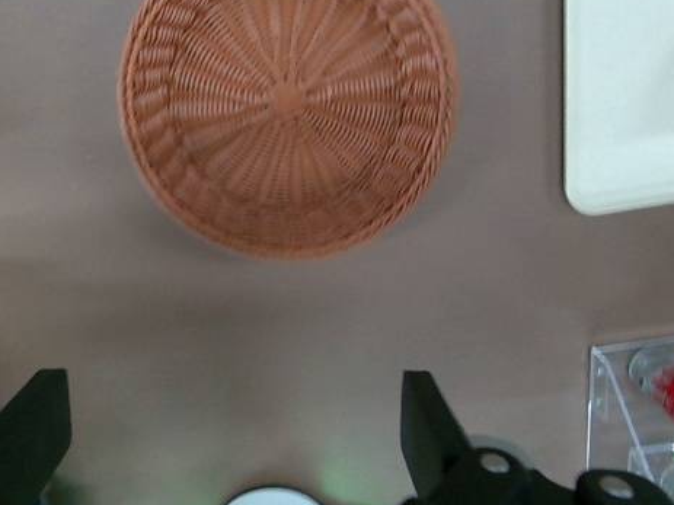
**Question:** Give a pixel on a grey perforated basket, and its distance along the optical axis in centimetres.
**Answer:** I can't see the grey perforated basket here.

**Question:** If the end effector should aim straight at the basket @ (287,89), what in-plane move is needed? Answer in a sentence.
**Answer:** The lateral and vertical move bringing the gripper in line with the basket @ (287,89) is 1.9 centimetres to the right and 9.2 centimetres up.

